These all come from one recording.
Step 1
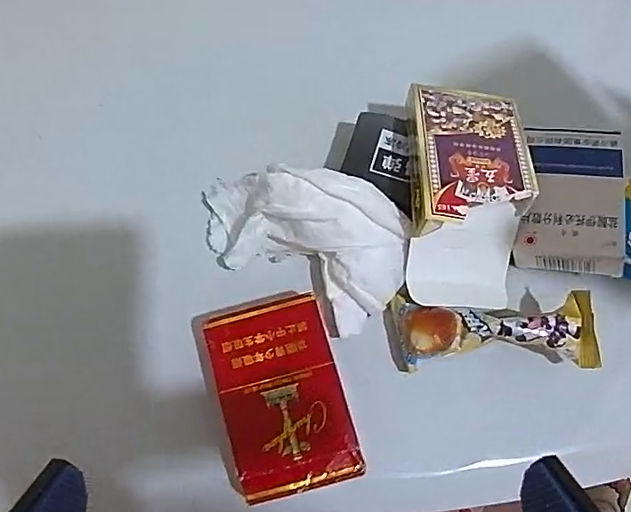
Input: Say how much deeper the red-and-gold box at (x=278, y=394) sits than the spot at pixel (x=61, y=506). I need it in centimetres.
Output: Just about 14.4 cm.
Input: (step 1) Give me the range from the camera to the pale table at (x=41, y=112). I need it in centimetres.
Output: 31.7 cm from the camera.
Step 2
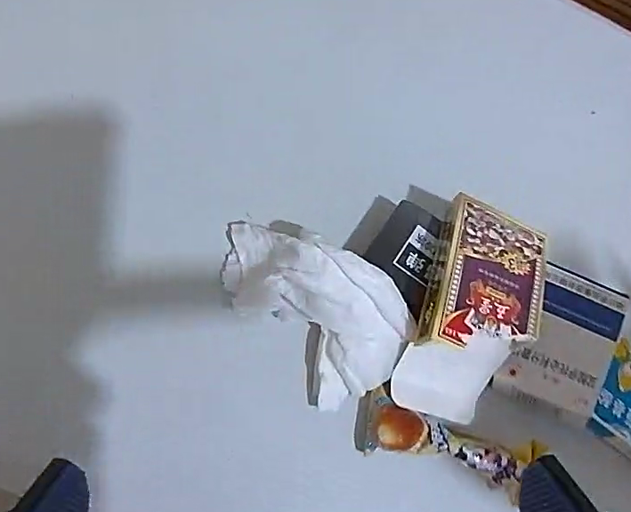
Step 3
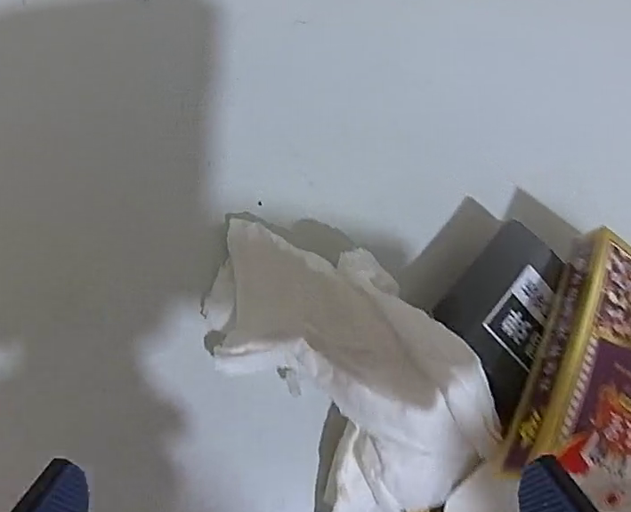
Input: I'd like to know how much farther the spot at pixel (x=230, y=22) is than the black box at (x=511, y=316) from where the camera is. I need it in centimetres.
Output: By about 3.0 cm.
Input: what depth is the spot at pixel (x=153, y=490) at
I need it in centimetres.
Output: The camera is 16.7 cm from the spot at pixel (x=153, y=490).
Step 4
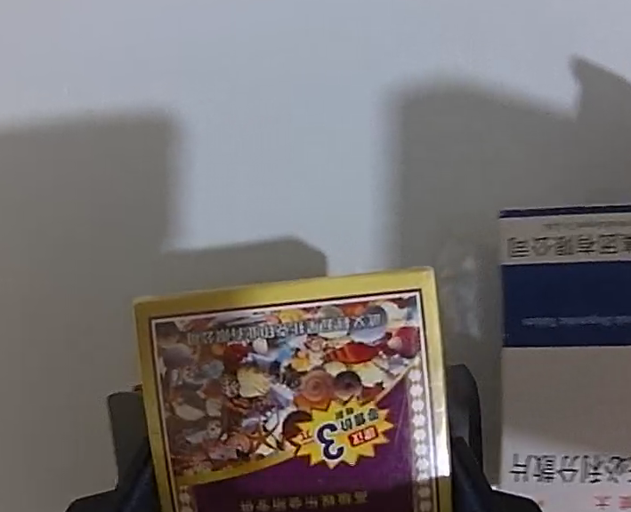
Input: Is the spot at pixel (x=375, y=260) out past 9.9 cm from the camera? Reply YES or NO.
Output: YES
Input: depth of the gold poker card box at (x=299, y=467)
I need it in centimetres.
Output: Roughly 9.3 cm from the viewpoint.
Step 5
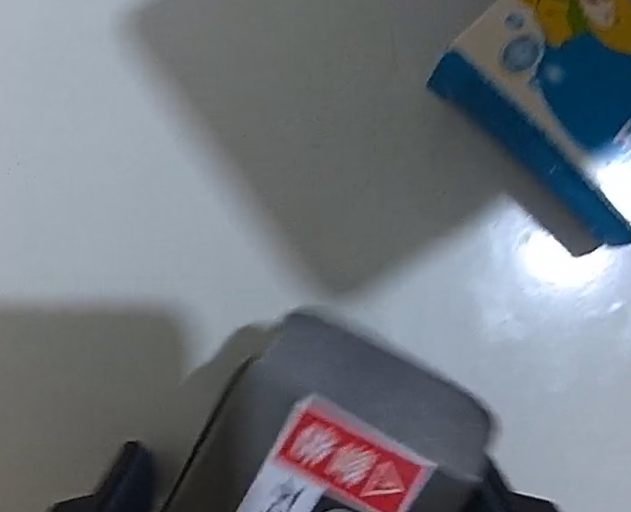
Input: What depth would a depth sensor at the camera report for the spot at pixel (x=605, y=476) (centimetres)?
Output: Approximately 12.4 cm.
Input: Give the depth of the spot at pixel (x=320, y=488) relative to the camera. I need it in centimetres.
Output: Close to 9.1 cm.
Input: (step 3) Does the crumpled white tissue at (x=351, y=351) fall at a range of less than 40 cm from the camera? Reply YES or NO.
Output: YES
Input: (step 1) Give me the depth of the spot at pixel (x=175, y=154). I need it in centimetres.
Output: Depth: 30.6 cm.
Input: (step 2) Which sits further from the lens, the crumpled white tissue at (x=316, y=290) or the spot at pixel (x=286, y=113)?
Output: I'd go with the spot at pixel (x=286, y=113).
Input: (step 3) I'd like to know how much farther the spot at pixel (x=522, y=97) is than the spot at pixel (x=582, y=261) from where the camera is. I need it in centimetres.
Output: 4.9 cm behind.
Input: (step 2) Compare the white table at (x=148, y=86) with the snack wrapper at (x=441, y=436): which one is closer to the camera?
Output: The snack wrapper sits closer.
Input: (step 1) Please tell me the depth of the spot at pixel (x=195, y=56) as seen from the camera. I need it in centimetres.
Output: Roughly 33.4 cm.
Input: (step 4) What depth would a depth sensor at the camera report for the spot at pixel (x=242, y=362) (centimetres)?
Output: The camera is 9.6 cm from the spot at pixel (x=242, y=362).
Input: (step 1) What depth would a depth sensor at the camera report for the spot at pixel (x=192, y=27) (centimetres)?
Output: Roughly 34.4 cm.
